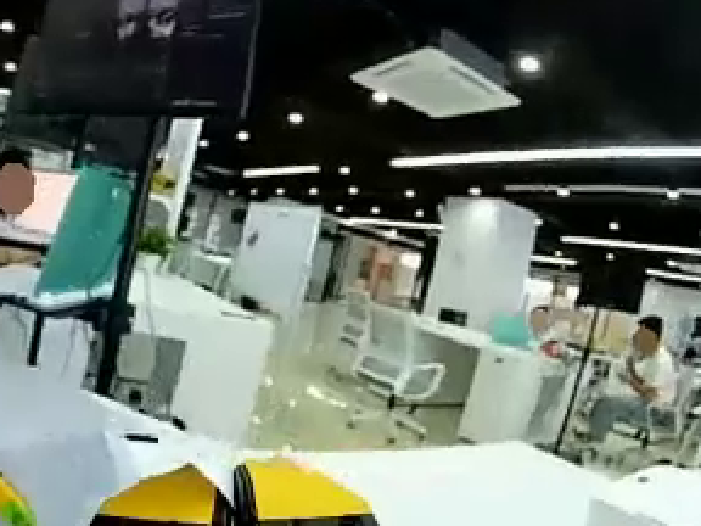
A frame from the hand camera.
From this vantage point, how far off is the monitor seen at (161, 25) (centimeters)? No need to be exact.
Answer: about 79 cm
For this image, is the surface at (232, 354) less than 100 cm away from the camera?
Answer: no
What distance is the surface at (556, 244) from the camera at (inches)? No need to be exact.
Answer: about 256 in
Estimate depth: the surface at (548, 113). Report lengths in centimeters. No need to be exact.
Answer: about 415 cm
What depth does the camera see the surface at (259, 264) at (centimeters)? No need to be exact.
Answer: about 303 cm
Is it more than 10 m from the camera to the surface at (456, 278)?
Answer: no
